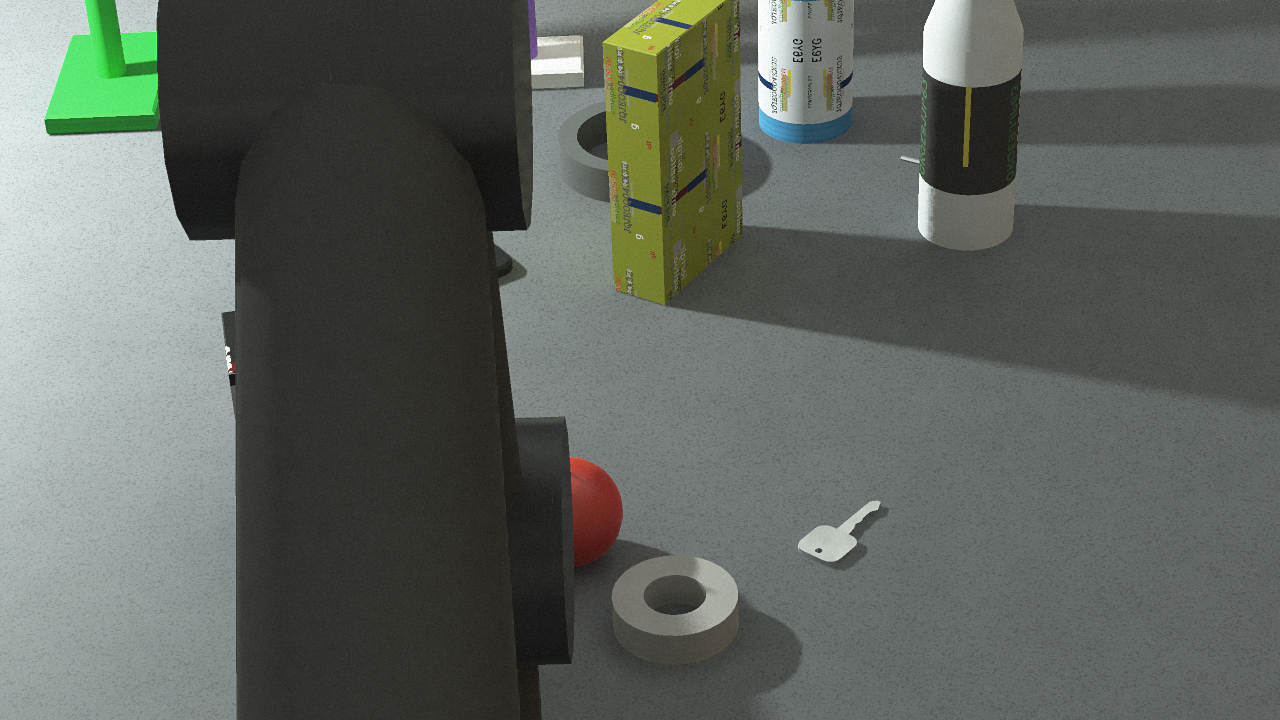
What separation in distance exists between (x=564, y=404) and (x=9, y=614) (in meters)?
0.337

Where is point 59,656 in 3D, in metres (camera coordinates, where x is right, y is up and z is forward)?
(-0.297, -0.152, 1.329)

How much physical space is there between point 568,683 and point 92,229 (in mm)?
555

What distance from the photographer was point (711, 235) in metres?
1.611

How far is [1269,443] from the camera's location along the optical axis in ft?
4.743

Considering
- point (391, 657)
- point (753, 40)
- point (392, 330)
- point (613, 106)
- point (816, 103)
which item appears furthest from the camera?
point (753, 40)

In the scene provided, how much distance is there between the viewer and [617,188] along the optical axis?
155.5cm

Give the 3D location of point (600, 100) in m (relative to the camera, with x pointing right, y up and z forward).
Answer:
(-0.027, 0.180, 1.803)

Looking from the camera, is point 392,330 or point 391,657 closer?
point 391,657

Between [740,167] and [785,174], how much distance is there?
0.317ft

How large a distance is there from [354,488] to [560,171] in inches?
39.89

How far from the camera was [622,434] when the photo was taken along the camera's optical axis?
1.474 m

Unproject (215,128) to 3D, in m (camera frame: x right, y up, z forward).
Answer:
(-0.132, 0.072, 0.805)

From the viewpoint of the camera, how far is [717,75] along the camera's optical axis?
1558 mm

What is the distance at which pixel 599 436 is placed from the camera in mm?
1473

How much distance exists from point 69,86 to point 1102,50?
72.7 centimetres

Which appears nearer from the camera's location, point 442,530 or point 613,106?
point 442,530

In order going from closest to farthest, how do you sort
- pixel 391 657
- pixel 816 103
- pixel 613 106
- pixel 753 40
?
pixel 391 657 < pixel 613 106 < pixel 816 103 < pixel 753 40

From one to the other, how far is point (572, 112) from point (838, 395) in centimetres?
38.4

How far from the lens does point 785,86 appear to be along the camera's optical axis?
5.651ft

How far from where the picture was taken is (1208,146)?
5.649 feet

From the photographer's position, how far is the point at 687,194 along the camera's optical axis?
1.568 metres

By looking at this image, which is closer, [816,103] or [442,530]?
[442,530]
